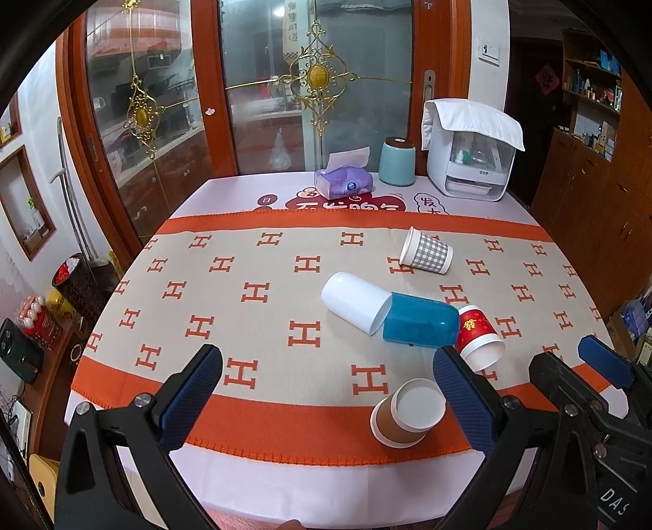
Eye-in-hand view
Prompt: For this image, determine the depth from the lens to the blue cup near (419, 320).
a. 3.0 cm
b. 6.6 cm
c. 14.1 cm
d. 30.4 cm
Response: d

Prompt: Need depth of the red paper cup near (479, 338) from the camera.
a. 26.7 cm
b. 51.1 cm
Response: a

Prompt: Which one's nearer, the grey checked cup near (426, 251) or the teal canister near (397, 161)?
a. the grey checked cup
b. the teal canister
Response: a

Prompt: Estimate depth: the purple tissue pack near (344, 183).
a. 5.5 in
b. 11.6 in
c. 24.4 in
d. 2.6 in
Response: c

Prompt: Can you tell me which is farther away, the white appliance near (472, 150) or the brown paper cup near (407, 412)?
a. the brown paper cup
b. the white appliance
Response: b

